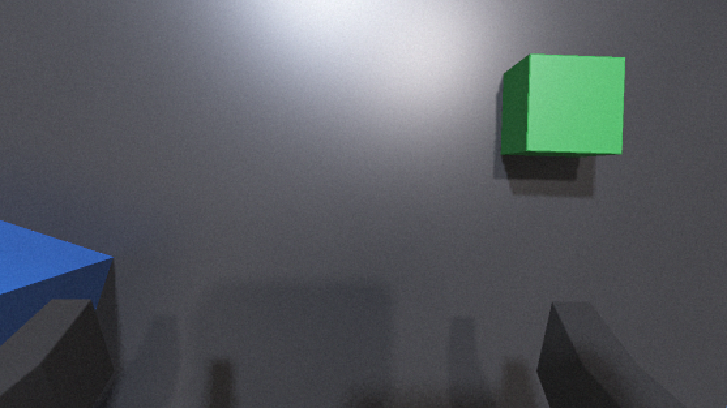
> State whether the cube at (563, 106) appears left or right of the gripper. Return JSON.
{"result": "right"}
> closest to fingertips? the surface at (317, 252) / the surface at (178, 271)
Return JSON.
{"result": "surface at (317, 252)"}
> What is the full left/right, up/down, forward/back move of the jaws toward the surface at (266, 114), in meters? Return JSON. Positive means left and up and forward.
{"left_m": 0.029, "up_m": 0.020, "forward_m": 0.089}
